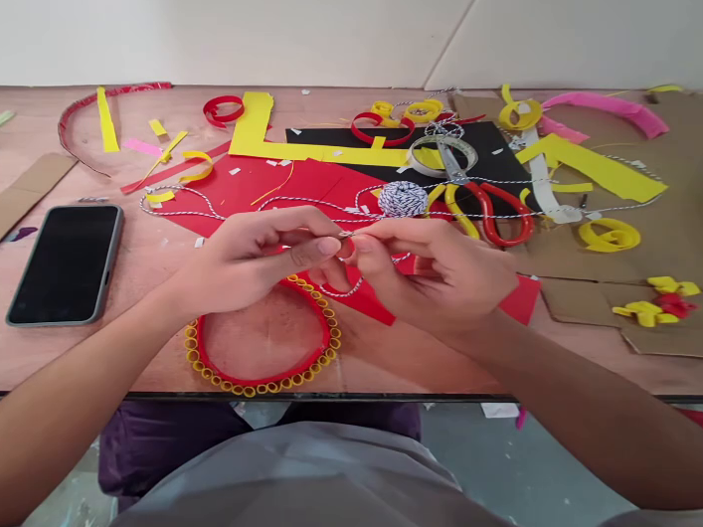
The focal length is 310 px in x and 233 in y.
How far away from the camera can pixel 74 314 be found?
24.4cm

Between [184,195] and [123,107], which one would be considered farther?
[123,107]

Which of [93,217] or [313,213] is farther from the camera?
[93,217]

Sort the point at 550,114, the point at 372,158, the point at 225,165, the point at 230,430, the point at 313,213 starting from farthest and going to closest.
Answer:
the point at 550,114
the point at 230,430
the point at 372,158
the point at 225,165
the point at 313,213

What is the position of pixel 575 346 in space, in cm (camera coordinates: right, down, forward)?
(19.6, 9.6, 38.3)

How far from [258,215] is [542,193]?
371 millimetres

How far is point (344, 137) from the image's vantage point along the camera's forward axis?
0.44 m

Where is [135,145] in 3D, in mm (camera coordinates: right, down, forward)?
(-288, -211, 345)

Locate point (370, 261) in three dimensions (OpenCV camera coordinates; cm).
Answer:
(1.0, -0.2, 19.8)

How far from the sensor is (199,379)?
0.26m

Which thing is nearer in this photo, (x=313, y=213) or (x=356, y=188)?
(x=313, y=213)

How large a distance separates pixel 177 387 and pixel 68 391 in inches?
3.65

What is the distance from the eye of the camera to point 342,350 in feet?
1.01

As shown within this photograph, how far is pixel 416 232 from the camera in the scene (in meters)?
0.19

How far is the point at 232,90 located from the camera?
0.43 metres

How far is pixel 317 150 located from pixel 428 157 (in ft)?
0.49

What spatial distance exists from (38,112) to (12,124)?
1.76 inches

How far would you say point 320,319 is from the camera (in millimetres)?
308

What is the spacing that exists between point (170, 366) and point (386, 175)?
378 mm

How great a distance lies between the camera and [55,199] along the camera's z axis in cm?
28.5

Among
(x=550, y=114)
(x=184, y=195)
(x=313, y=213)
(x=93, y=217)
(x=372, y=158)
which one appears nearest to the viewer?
(x=313, y=213)

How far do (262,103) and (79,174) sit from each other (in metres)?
0.30

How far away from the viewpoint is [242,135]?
1.285ft
